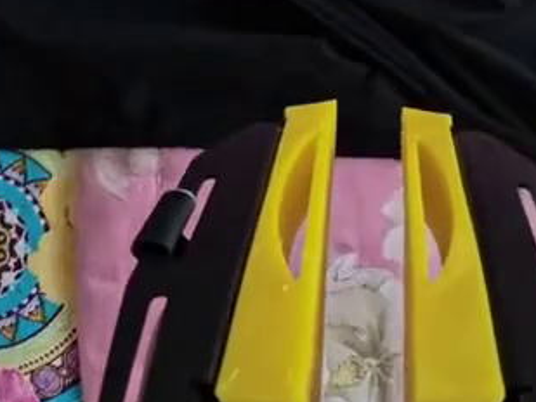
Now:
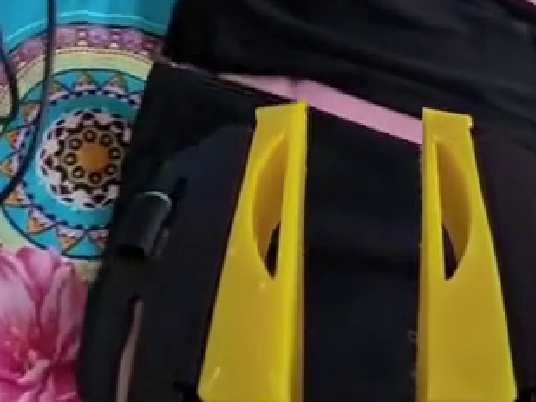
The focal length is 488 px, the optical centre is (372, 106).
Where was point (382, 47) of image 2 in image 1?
[261, 45]
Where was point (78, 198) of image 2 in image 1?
out of view
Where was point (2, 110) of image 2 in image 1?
out of view
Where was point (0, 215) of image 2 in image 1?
out of view
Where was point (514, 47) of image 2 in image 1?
out of view
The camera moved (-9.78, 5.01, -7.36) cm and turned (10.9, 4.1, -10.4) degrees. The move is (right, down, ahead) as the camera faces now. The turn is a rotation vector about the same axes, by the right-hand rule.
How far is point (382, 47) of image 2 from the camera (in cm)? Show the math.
In image 1: (261, 45)
Lens distortion: small
With the camera's turn undone = (261, 45) rotated by (-10.9, -4.1, 10.4) degrees = (230, 115)
Disparity in x = 230 - 382 = -152 px
Pixels from centre = 230 - 372 = -142 px
Depth = (focal length * move right - pixels from centre * move ahead) / disparity = (488 * (-9.78) - (-142) * (-7.36)) / (-152) = (-4772.64 - 1045.12) / (-152) = -5817.76 / (-152) = 38.3 cm
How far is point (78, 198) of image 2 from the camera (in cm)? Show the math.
In image 1: out of view, so can't triangulate
Estimated depth: about 26.4 cm
